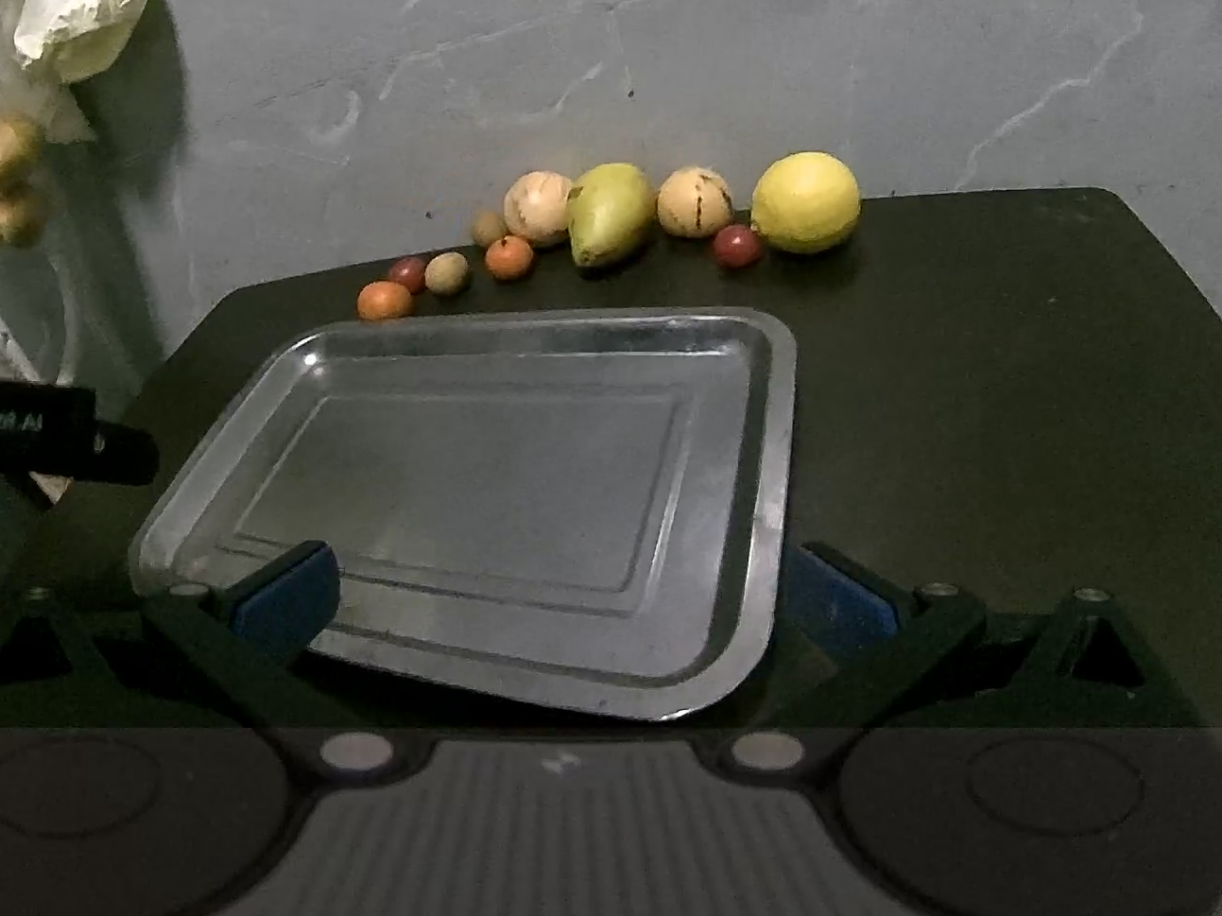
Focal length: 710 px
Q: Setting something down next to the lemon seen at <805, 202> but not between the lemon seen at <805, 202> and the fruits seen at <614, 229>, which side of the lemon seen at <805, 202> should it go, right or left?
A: right
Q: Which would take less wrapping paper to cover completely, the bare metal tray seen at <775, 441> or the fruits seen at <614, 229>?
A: the fruits
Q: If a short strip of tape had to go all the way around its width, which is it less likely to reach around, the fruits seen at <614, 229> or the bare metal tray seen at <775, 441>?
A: the bare metal tray
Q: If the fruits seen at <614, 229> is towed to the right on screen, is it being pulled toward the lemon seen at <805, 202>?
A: yes
